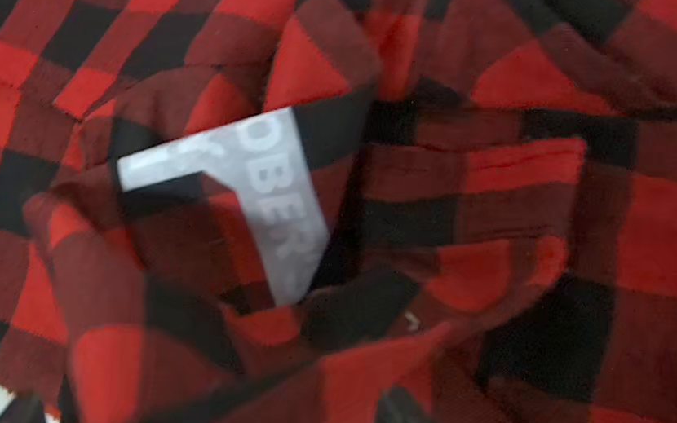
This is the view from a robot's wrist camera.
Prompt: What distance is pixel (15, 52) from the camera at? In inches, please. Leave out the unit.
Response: 10.3

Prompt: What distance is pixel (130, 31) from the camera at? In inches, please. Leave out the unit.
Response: 10.1

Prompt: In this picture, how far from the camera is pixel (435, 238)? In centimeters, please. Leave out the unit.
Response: 22.3

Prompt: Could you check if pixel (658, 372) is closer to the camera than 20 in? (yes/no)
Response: yes

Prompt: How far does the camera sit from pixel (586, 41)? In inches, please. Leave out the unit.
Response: 8.6

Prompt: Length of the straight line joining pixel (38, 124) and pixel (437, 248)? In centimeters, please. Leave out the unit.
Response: 20.0

